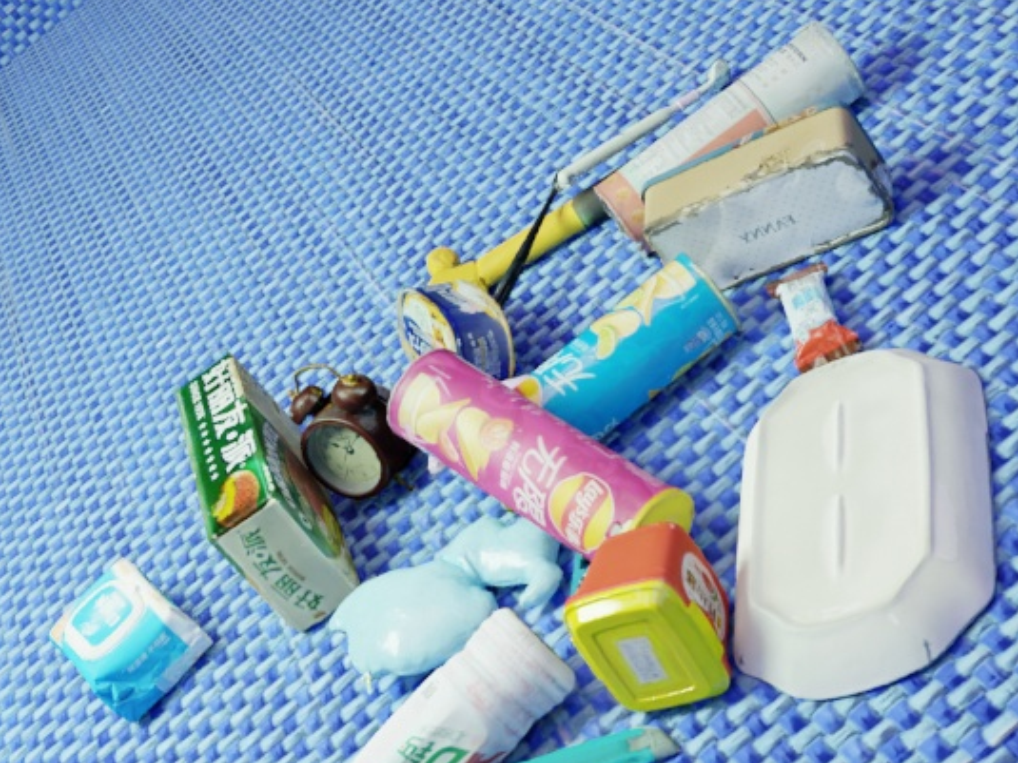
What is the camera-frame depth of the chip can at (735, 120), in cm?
135.7
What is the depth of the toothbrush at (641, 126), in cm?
145.6
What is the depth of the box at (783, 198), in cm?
125.4
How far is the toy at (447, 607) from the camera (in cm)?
117.0
